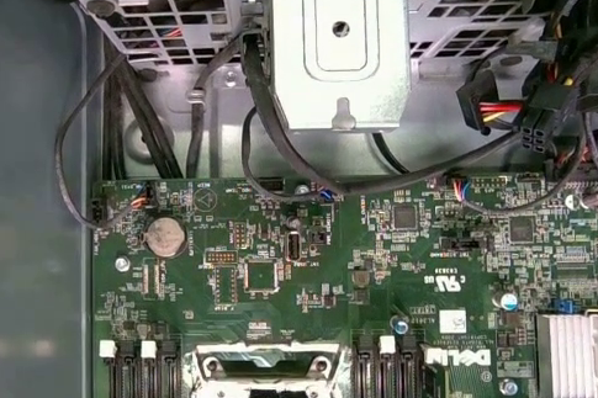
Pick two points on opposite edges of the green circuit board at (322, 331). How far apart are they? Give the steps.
True size ≈ 22.5 cm
Endpoints: (93, 330), (535, 333)
Size in pixels = √((535 − 93)² + (333 − 330)²) = 442 px
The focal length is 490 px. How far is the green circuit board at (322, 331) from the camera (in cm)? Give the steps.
Distance from the camera = focal length × true size / size in pixels = 490 × 22.5 / 442 = 24.9 cm
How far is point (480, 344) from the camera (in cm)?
24.4
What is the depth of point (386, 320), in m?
0.247
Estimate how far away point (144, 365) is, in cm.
24.9
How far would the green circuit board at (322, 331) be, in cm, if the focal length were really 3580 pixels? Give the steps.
Distance from the camera = focal length × true size / size in pixels = 3580 × 22.5 / 442 = 182.2 cm
